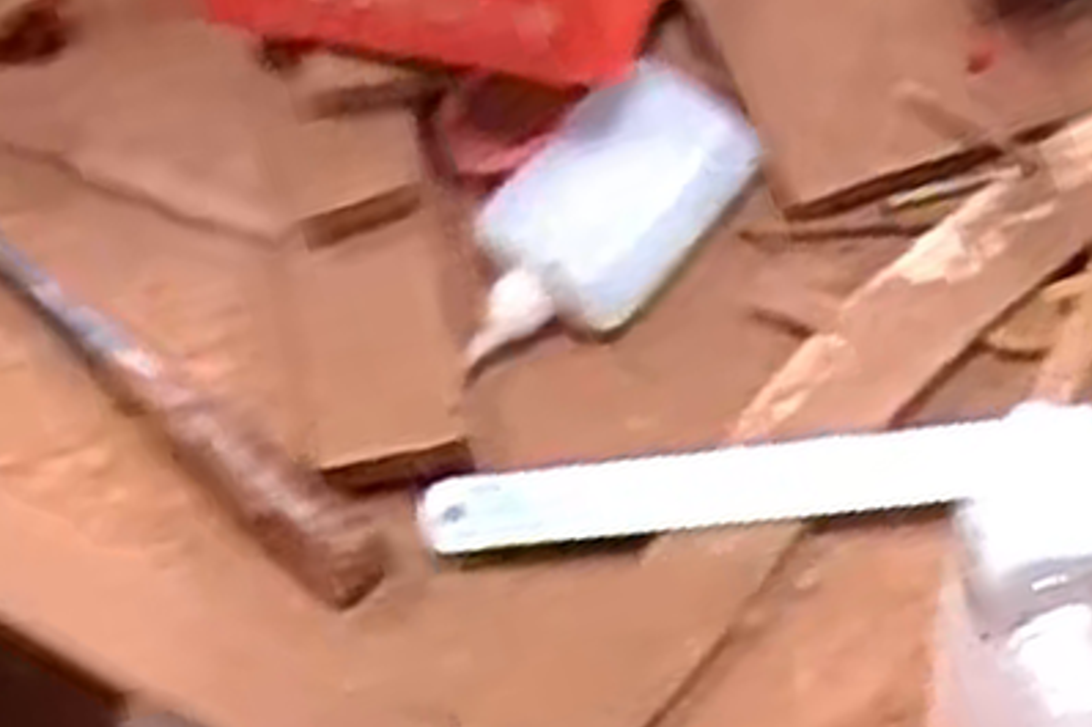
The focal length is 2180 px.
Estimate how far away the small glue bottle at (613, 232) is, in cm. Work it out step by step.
Opposite edges: (724, 95), (468, 363)
Actual span ~ 10.2 cm
Span in the image = sqrt((724 - 468)**2 + (363 - 95)**2) = 371 px
Distance from the camera = focal length * actual span / span in the image = 2180 * 10.2 / 371 = 59.9 cm
